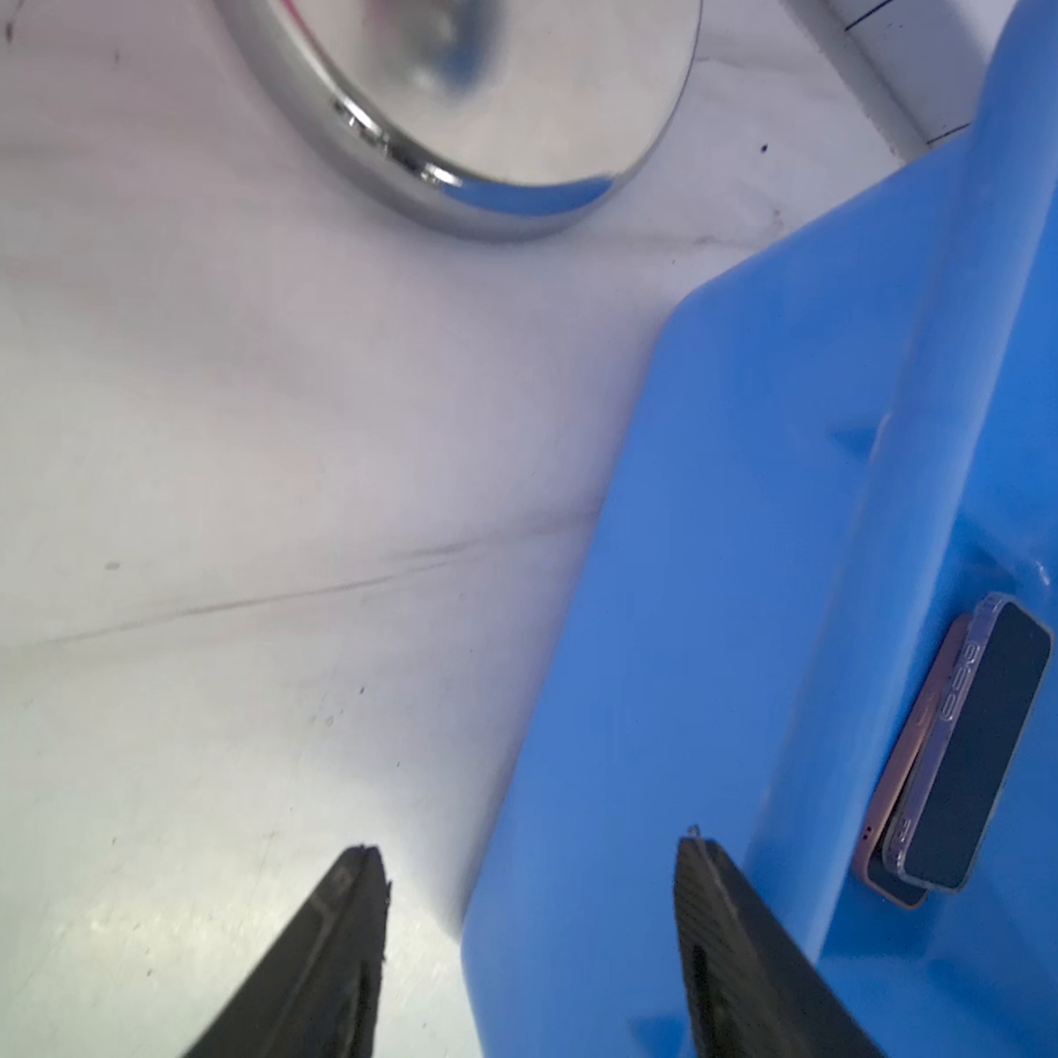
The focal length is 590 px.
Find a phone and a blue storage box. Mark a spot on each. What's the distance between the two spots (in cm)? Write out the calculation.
Phone: pixel (952, 791), depth ≈ 29.7 cm
Blue storage box: pixel (905, 413), depth ≈ 10.1 cm
Offset across the image ≈ 21.0 cm
Depth offset = 29.7 − 10.1 = 19.6 cm
Straight-line distance = √(offset across the image² + depth offset²) = √(21.0² + 19.6²) = 28.7 cm
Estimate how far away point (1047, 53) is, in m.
0.10
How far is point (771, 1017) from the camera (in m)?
0.06
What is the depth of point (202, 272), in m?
0.15
